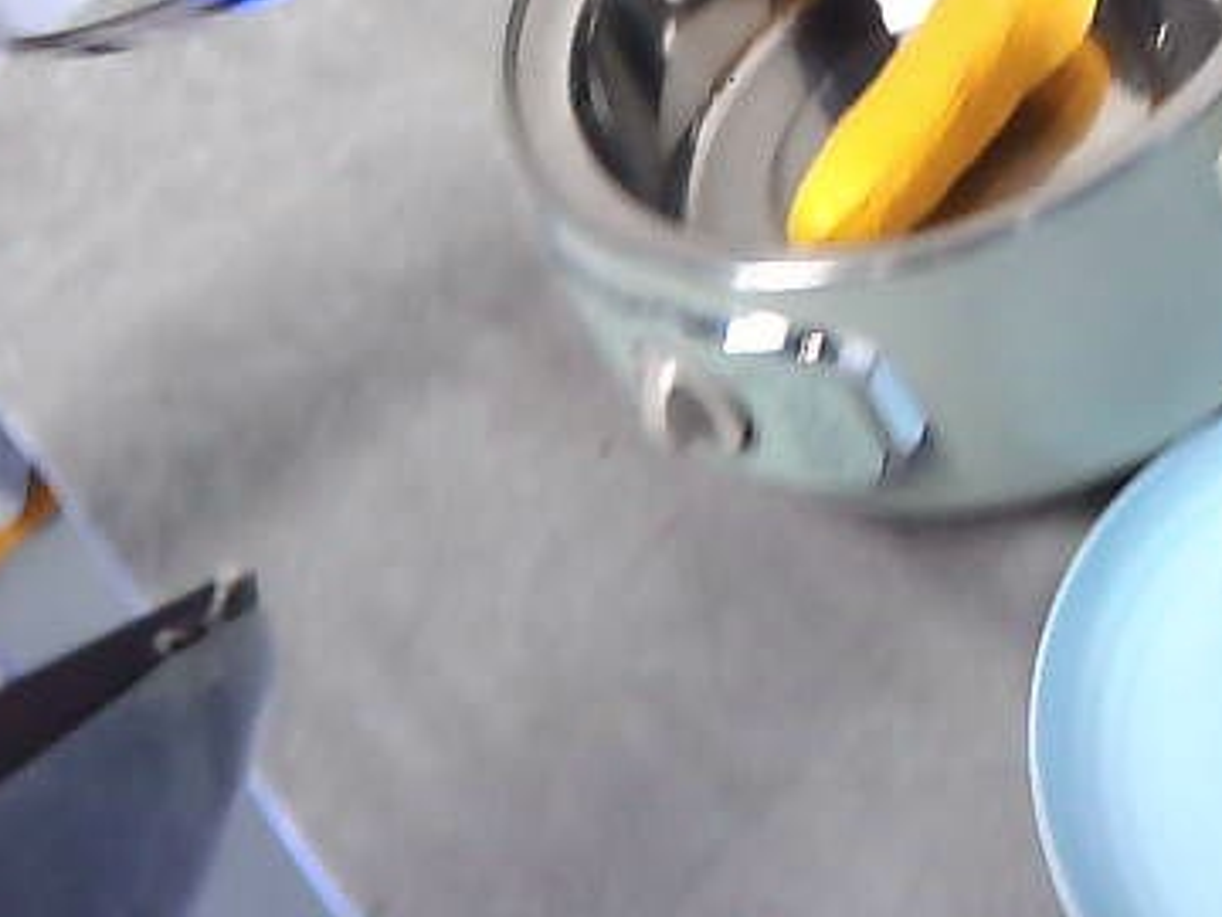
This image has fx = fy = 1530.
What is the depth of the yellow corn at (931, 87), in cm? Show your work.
Actual size ≈ 4.1 cm
Endpoints: (893, 55), (997, 142)
Size in the image = √((997 − 893)² + (142 − 55)²) = 136 px
Depth = focal length × actual size ÷ size in the image = 1530 × 4.1 ÷ 136 = 46.1 cm
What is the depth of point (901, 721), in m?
0.438
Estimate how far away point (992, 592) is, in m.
0.452
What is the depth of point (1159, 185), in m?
0.359
